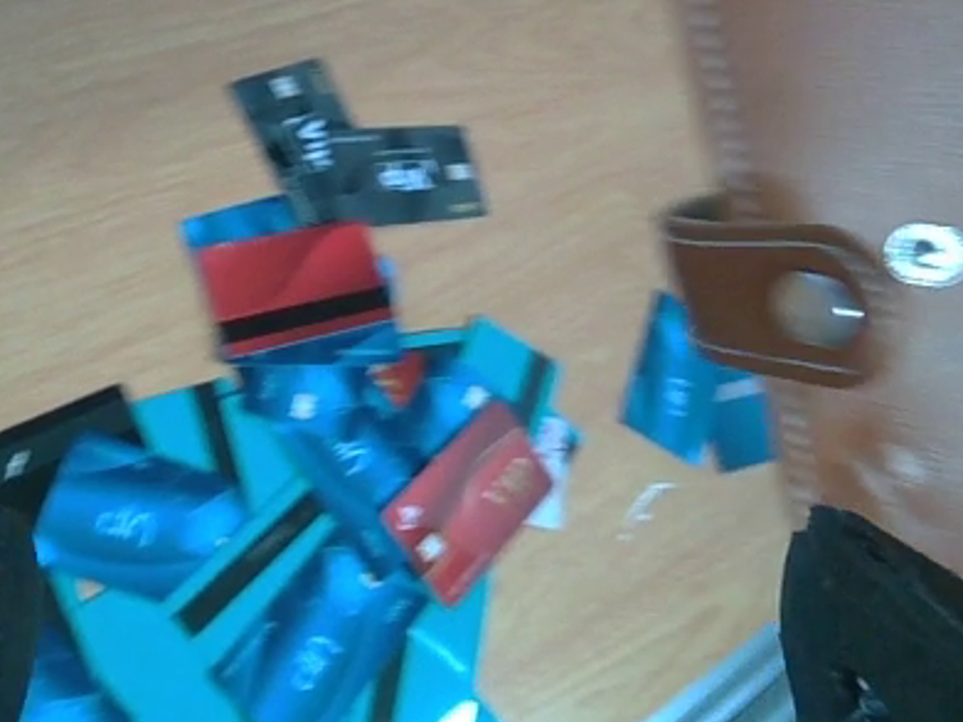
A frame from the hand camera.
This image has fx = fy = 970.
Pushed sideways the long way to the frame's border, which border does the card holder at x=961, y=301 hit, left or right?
left

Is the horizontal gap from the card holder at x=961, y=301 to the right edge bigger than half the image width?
no

